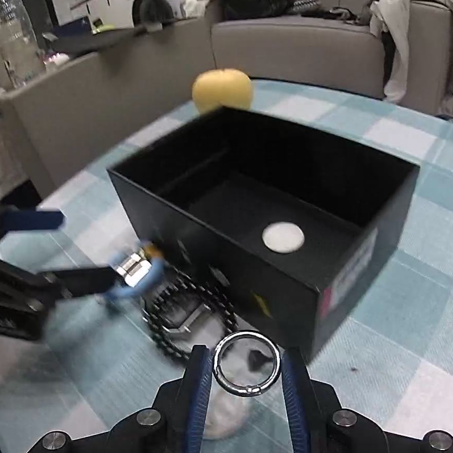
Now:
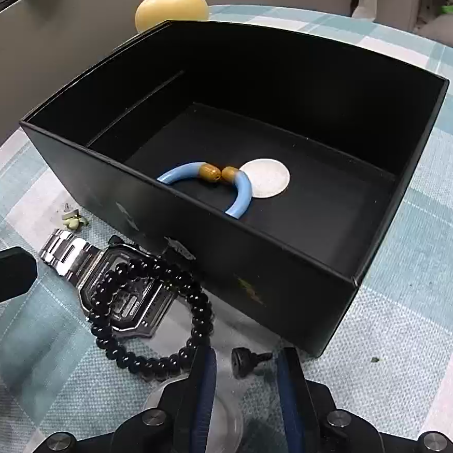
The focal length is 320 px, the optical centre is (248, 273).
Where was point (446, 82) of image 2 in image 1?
[417, 166]
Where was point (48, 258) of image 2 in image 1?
[121, 272]
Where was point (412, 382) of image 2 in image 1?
[381, 389]
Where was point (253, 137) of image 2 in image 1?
[278, 205]
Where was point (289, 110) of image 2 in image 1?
[308, 185]
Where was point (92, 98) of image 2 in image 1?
[161, 160]
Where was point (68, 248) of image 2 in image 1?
[137, 266]
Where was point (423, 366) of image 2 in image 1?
[392, 379]
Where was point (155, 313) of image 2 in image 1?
[196, 323]
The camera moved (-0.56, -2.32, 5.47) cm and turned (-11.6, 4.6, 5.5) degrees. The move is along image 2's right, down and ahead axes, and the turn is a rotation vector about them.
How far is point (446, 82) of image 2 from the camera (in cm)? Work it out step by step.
Same point in image 1: (417, 166)
Lens distortion: too large to triangulate
Depth by eye ≈ 9.9 cm
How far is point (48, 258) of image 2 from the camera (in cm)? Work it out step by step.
Same point in image 1: (121, 272)
Lens distortion: too large to triangulate
Depth by eye ≈ 14.4 cm
